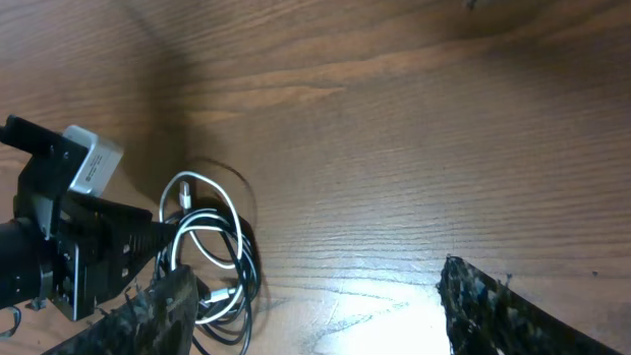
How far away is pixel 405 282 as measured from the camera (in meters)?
0.270

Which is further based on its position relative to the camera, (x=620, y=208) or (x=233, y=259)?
(x=233, y=259)

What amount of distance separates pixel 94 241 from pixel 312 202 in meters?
0.168

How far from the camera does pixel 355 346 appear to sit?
0.288 meters

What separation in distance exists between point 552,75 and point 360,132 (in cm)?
13.8

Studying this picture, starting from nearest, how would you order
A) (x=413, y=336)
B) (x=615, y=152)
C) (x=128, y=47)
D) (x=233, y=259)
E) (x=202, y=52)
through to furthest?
(x=615, y=152) < (x=413, y=336) < (x=233, y=259) < (x=202, y=52) < (x=128, y=47)

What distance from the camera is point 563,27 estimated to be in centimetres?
22.3

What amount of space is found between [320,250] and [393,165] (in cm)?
9.9

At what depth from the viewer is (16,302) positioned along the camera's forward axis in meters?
0.215

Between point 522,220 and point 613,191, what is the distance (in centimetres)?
5.6

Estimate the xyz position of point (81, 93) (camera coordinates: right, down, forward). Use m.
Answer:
(-0.283, -0.103, 0.394)

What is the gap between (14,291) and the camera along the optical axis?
209mm

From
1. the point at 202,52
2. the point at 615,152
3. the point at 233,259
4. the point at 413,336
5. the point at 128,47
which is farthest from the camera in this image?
the point at 128,47

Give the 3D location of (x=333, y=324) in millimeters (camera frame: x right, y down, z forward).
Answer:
(16, 132, 294)

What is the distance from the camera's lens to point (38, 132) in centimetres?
22.9

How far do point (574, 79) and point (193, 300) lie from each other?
0.870ft

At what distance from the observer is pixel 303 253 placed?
11.84 inches

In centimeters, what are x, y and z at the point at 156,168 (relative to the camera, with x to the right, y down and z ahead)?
(-17.4, -1.0, 35.8)

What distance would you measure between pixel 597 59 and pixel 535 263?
0.143 meters

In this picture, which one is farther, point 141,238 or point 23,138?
point 141,238

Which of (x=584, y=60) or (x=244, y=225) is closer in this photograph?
(x=584, y=60)

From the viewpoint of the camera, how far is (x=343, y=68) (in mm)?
278

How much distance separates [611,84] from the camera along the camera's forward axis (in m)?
0.215
